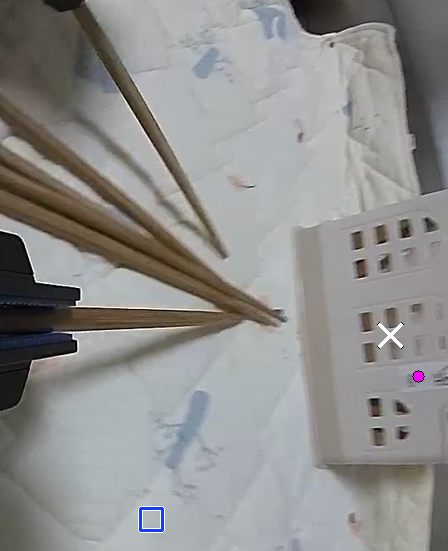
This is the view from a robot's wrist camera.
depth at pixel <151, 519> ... 0.21 metres.
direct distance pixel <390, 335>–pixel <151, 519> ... 0.20 metres.
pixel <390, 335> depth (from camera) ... 0.32 metres.
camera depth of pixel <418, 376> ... 0.31 metres.
